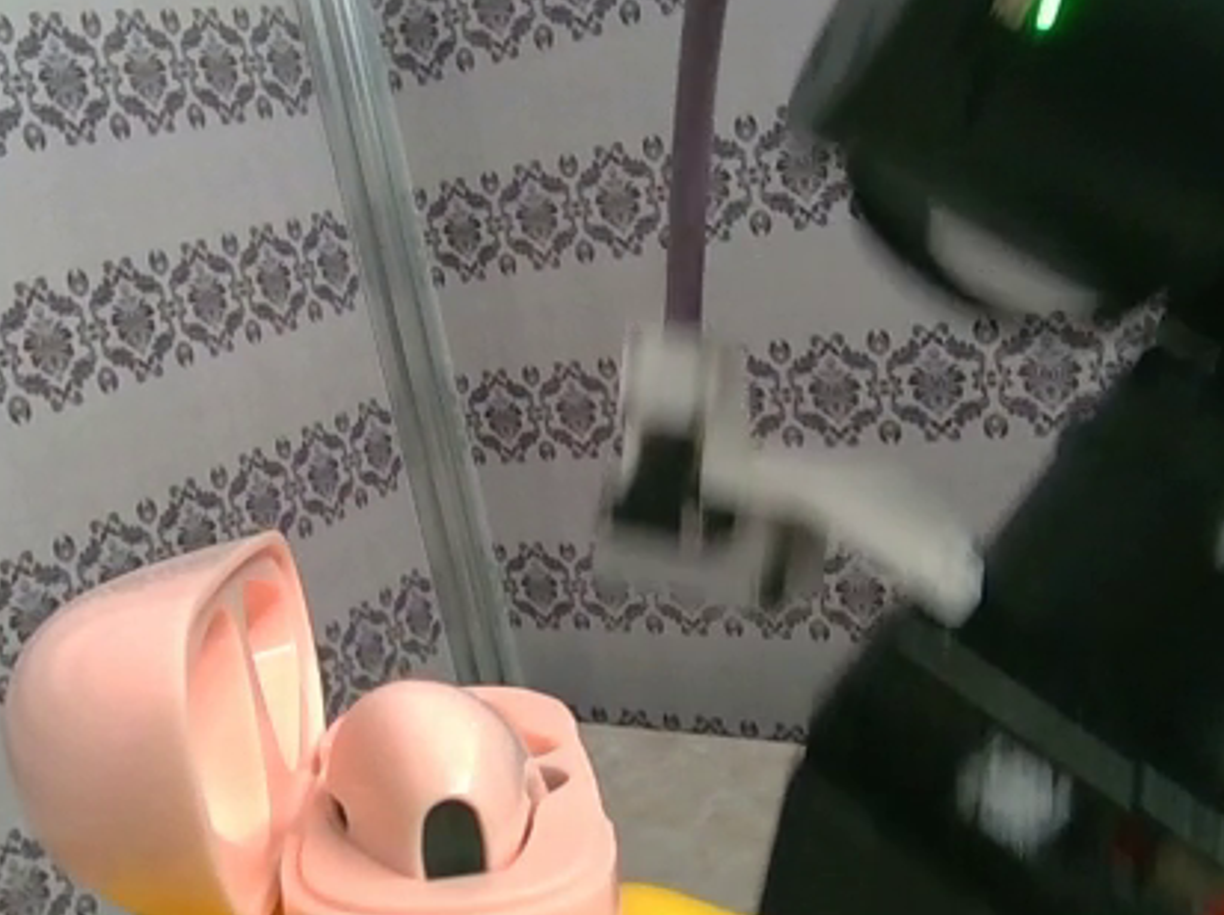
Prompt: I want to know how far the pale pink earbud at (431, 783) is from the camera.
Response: approx. 68 mm

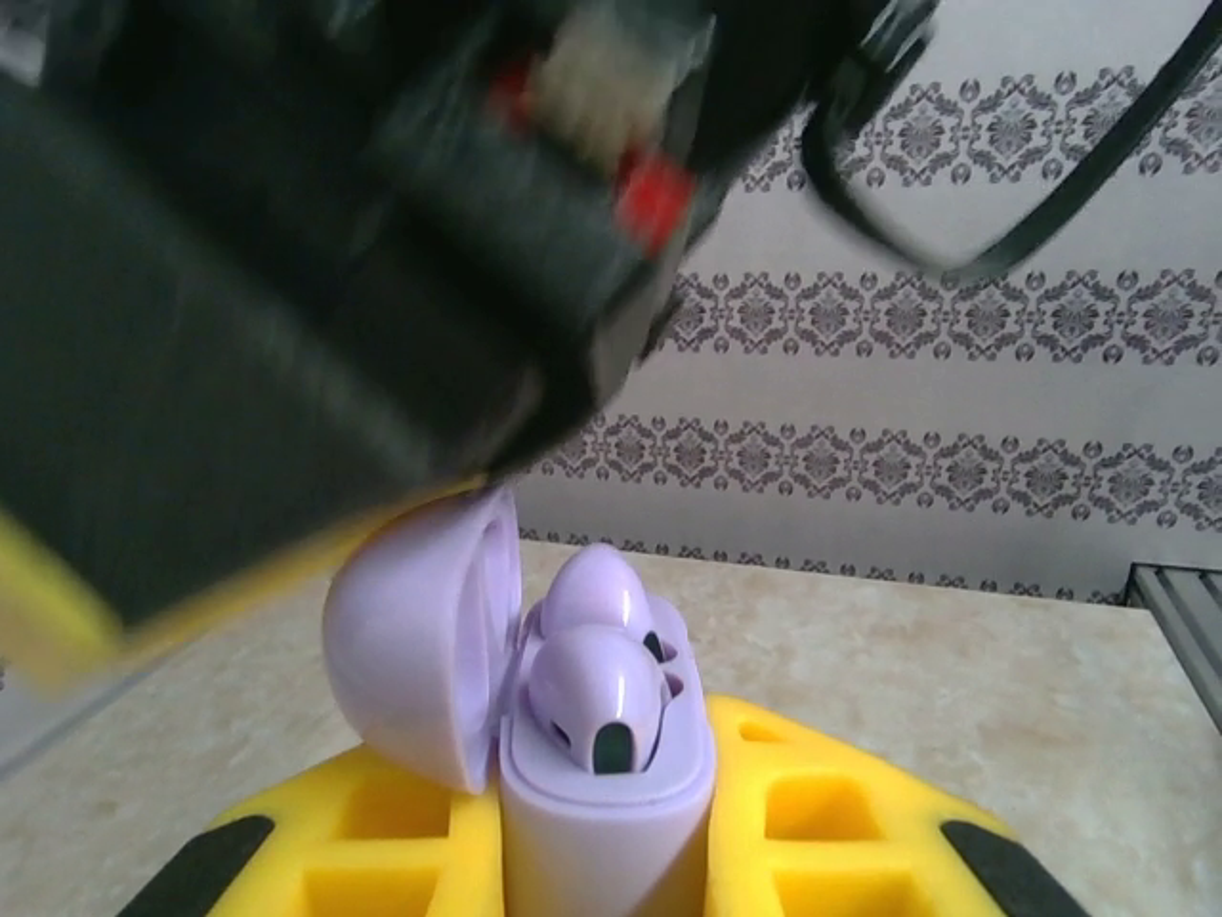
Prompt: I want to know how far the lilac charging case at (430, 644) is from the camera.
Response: approx. 64 mm

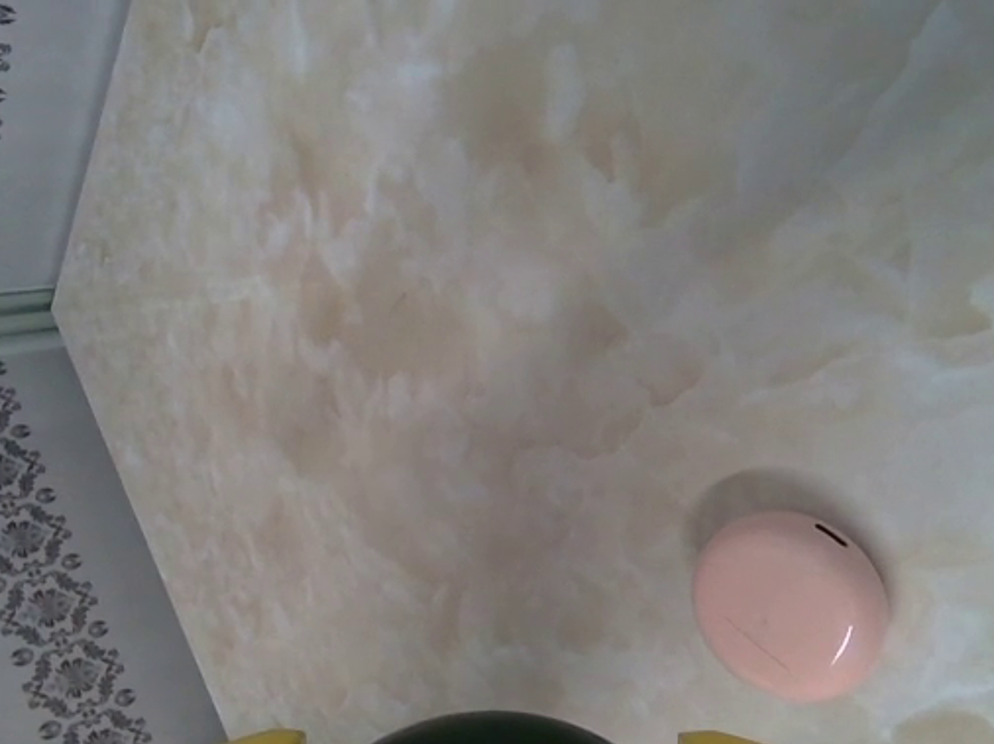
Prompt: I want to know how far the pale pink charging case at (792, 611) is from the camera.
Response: approx. 188 mm

